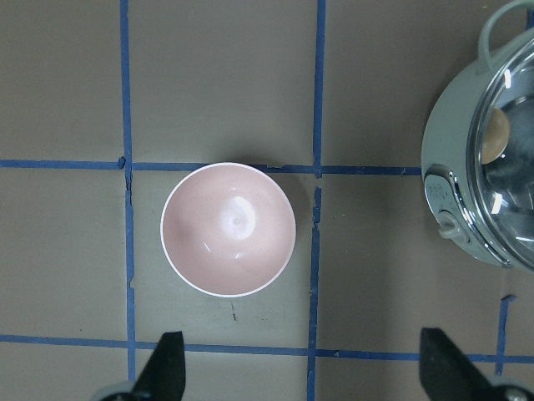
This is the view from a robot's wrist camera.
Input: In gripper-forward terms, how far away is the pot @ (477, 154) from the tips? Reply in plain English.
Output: In the gripper's forward direction, the gap from the tips to the pot @ (477, 154) measures 19.5 centimeters.
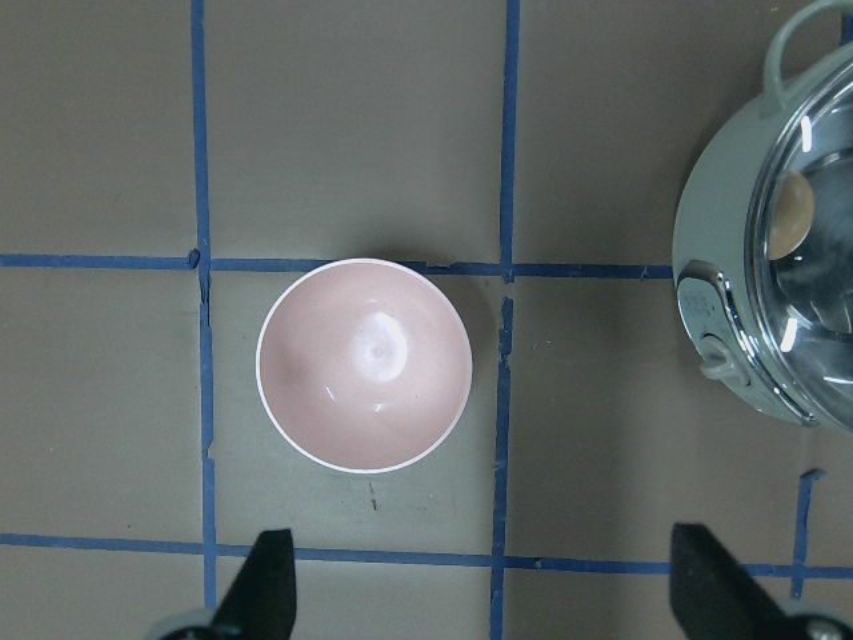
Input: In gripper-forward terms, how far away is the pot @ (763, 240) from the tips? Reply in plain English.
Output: In the gripper's forward direction, the gap from the tips to the pot @ (763, 240) measures 19.5 centimeters.
